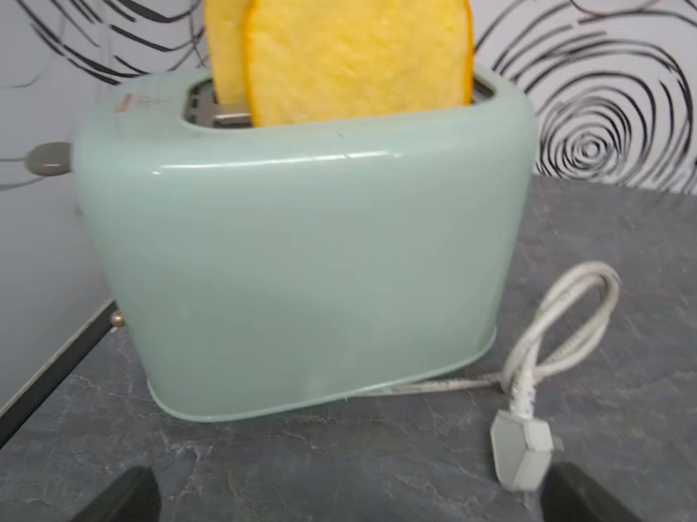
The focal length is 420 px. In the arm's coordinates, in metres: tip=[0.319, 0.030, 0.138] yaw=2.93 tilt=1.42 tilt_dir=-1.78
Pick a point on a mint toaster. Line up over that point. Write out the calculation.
Mint toaster: at (304, 253)
Where the gripper would land: below the picture
Gap right in the picture ≈ -0.019 m
Gap up in the picture ≈ 0.097 m
Picture right, in the arm's axes = (cos(yaw), sin(yaw)) = (cos(2.93), sin(2.93)) = (-0.978, 0.210)
Picture up, in the arm's axes = (-sin(yaw), cos(yaw)) = (-0.210, -0.978)
Move = gap right × picture right + gap up × picture up = -0.019 × (-0.978, 0.210) + 0.097 × (-0.210, -0.978) = (-0.002, -0.099) m
New position = tip + move = (0.319, 0.030) + (-0.002, -0.099) = (0.317, -0.069) m
Distance to move = √((-0.002)² + (-0.099)²) = 0.099 m
Lined up already (within 0.02 m)? 0.099 ≥ 0.02, so no
